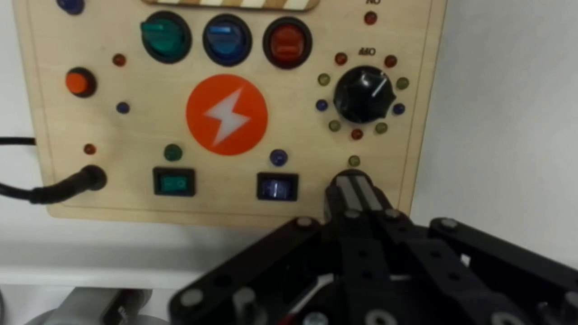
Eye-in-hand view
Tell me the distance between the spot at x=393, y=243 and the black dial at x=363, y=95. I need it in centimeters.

6.3 cm

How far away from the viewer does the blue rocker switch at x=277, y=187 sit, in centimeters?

16.7 cm

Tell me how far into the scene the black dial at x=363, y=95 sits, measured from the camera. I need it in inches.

5.6 in

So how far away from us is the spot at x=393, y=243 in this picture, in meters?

0.114 m

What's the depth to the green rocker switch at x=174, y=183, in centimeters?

16.8 cm

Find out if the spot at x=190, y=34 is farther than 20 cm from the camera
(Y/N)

N

